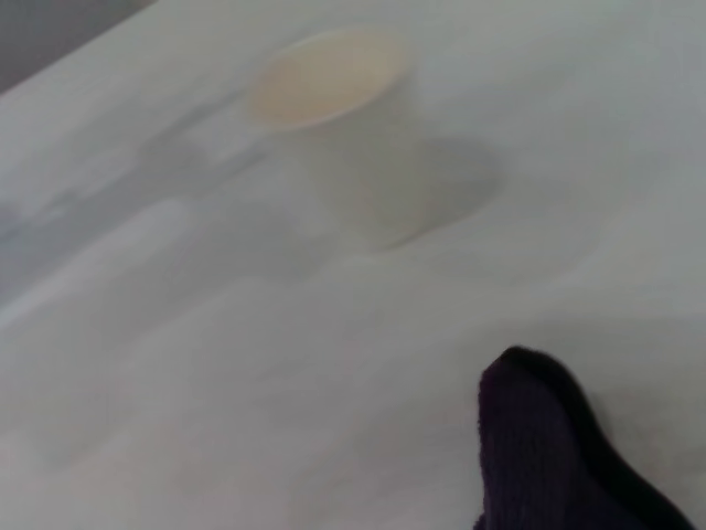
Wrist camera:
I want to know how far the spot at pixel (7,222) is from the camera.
465 mm
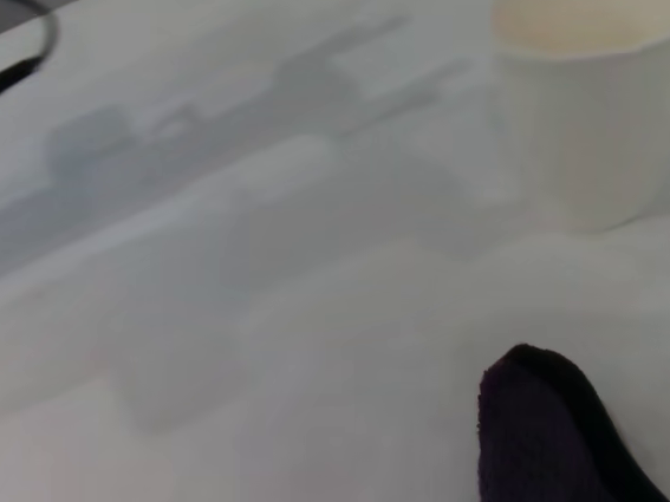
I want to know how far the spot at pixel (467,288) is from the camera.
278 mm
